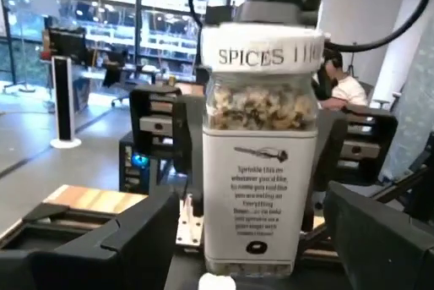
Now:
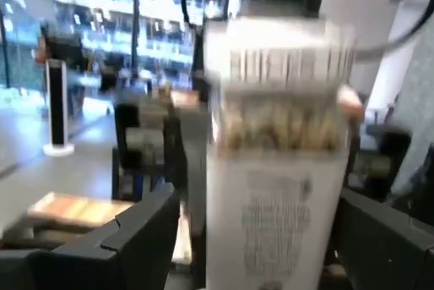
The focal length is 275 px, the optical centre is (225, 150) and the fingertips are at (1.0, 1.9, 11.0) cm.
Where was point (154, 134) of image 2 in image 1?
[164, 121]
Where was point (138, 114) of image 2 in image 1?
[149, 102]
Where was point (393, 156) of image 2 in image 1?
[382, 139]
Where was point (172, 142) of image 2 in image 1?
[180, 126]
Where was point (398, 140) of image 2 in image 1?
[385, 123]
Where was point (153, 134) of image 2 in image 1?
[163, 122]
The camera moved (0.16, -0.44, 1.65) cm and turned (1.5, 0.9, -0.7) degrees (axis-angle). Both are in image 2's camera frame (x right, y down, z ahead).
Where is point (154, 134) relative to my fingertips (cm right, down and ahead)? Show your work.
Same point in image 1: (164, 121)
Lens distortion: small
With the camera's turn undone = (164, 121) rotated by (-1.5, -0.9, 0.7) degrees = (160, 127)
Shift in y = 127 − 134 = -7 px, too small to triangulate
Estimated depth ≈ 17.7 cm
Right of the camera = (x − centre x) × depth / focal length = (154 − 225) × 17.7 / 275 = -4.6 cm
Down from the camera = (y − centre y) × depth / focal length = (134 − 150) × 17.7 / 275 = -1.0 cm
Offset = (right, down, depth) − fingertips = (-4.6, -1.0, 17.7) − (1.0, 1.9, 11.0) = (-5.6, -2.9, 6.7) cm
Would the fingertips close on that exact spot? no
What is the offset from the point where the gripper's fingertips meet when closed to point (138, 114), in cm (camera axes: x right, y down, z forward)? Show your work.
Same point in image 1: (149, 102)
Lens distortion: small
With the camera's turn undone = (149, 102) rotated by (-1.5, -0.9, 0.7) degrees = (145, 108)
Shift in x = 145 − 138 = 7 px, too small to triangulate
Estimated depth ≈ 18.0 cm
Right of the camera = (x − centre x) × depth / focal length = (138 − 225) × 18.0 / 275 = -5.7 cm
Down from the camera = (y − centre y) × depth / focal length = (114 − 150) × 18.0 / 275 = -2.4 cm
Offset = (right, down, depth) − fingertips = (-5.7, -2.4, 18.0) − (1.0, 1.9, 11.0) = (-6.7, -4.3, 7.0) cm
Would the fingertips close on that exact spot? no
